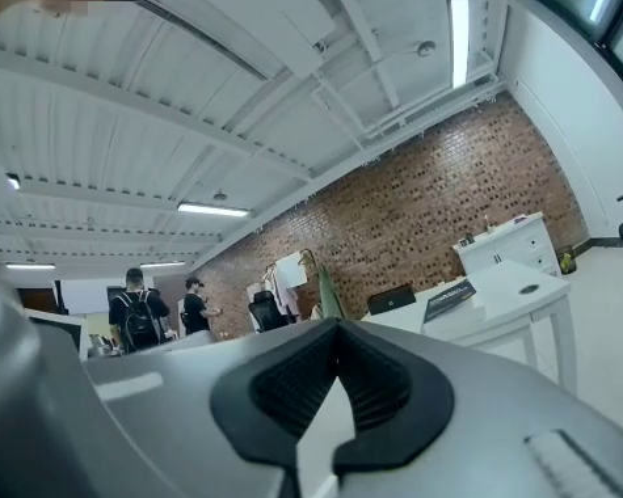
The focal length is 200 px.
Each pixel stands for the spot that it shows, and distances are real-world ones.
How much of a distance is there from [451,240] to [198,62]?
317.0 cm

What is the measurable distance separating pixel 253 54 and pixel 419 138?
225.3cm

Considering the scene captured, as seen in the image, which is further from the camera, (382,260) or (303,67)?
(382,260)

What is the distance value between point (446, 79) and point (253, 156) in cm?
272.5

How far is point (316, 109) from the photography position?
6.454 feet

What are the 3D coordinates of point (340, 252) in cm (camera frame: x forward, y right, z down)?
(297.9, 43.3, 5.4)

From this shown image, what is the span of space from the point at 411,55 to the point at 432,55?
29.6cm

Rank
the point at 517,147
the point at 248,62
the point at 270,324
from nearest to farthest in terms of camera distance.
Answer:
the point at 248,62
the point at 517,147
the point at 270,324

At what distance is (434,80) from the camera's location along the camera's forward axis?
166.7cm

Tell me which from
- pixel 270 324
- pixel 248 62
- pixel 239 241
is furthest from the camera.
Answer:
pixel 239 241

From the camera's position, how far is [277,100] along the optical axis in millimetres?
1724

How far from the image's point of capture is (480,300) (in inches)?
19.92

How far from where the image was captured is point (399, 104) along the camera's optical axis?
6.193ft

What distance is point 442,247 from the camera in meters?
2.143

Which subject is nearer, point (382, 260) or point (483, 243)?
point (483, 243)

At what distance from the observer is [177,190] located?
8.777 feet

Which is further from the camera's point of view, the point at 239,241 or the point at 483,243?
the point at 239,241

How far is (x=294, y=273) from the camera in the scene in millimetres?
2968

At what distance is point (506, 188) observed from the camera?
1.618 metres

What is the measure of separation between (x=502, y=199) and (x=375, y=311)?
2.254 m

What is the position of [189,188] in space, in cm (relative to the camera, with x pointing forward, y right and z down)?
(267.4, -183.1, -85.0)

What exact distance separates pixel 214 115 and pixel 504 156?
339.3cm

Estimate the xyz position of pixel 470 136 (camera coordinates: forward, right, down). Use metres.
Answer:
(1.796, 2.016, -1.411)
